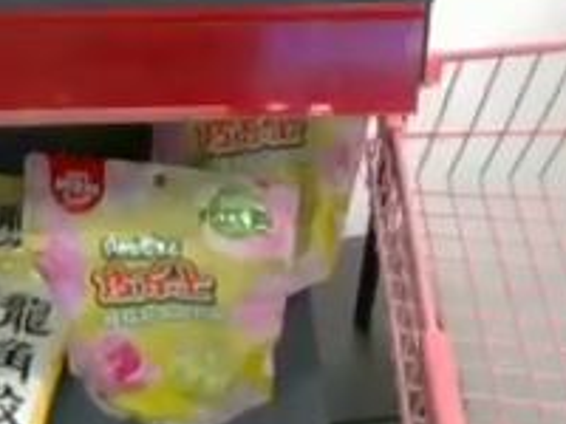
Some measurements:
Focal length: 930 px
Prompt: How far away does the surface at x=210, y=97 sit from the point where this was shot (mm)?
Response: 325

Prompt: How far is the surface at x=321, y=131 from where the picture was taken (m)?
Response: 0.664

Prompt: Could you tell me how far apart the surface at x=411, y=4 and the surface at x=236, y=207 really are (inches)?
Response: 10.0

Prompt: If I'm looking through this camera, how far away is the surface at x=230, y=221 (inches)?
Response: 21.8

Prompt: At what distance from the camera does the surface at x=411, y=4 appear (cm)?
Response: 32.0

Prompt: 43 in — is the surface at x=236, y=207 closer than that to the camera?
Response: Yes

